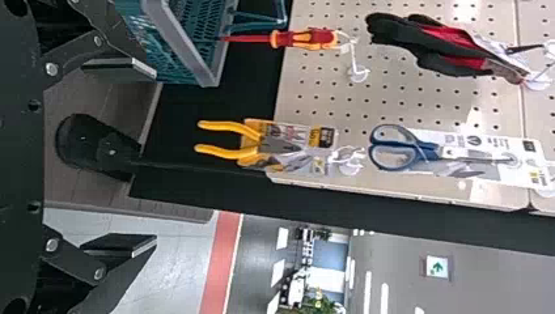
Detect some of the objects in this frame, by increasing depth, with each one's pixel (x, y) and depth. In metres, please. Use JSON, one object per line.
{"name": "black red glove", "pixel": [437, 47], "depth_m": 0.362}
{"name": "blue scissors", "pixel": [394, 148], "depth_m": 0.373}
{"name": "white pegboard hook", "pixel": [347, 158], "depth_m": 0.381}
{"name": "yellow pliers", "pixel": [267, 145], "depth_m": 0.395}
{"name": "red screwdriver", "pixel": [312, 39], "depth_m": 0.424}
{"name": "white pegboard hook", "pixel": [356, 72], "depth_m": 0.495}
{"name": "teal plastic basket", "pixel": [200, 20], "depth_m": 0.573}
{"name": "green exit sign", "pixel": [437, 267], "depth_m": 3.668}

